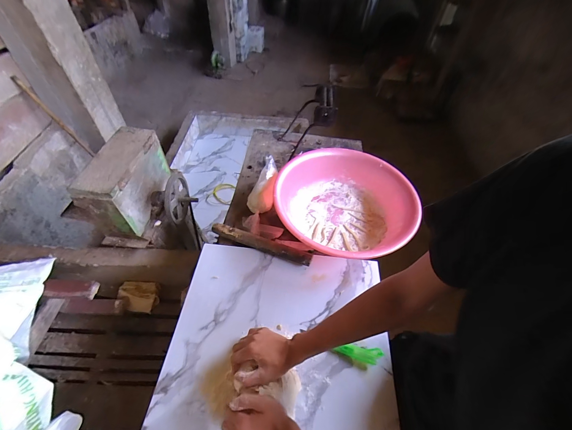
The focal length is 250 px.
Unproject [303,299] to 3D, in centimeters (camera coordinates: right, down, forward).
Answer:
(4.5, 21.6, 64.7)

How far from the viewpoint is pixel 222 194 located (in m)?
2.014

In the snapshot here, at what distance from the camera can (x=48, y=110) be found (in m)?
1.397

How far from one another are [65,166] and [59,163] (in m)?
0.033

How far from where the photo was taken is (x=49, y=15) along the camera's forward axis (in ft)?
3.798

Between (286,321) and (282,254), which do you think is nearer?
(286,321)

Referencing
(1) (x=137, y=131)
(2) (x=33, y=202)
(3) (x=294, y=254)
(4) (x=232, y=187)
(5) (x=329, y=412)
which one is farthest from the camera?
(4) (x=232, y=187)

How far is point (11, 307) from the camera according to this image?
2.218 feet

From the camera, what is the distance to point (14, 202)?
3.897 feet

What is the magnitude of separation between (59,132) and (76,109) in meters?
0.173

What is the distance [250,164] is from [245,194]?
181 mm

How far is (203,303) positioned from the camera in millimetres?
630

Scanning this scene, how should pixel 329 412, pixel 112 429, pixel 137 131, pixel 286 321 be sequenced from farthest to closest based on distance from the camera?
pixel 137 131
pixel 112 429
pixel 286 321
pixel 329 412

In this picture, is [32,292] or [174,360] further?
[32,292]

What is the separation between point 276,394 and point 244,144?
232.7 centimetres

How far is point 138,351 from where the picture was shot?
890 mm

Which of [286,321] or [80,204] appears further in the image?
[80,204]

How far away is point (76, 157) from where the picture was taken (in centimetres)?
155.4

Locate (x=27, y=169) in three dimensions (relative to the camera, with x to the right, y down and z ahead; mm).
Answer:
(-1304, -229, 1273)

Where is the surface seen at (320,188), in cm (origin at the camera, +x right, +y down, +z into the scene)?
(12.7, -9.8, 91.7)

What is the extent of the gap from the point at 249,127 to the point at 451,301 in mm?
2446

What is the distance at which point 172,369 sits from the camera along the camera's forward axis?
21.00 inches

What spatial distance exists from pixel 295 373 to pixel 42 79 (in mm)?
1815
